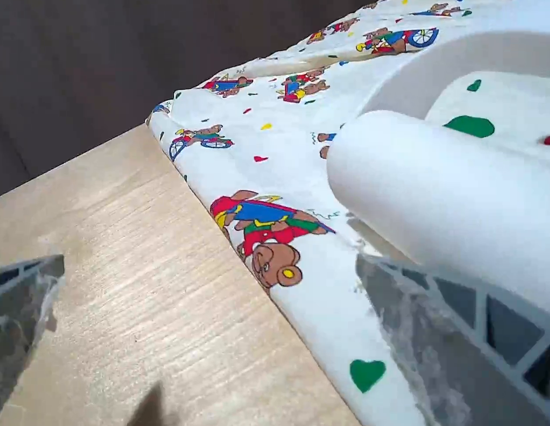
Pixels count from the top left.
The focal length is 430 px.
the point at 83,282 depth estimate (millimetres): 218
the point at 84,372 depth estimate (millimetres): 161
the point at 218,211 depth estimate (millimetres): 204
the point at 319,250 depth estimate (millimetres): 155
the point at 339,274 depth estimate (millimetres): 142
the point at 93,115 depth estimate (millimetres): 1014
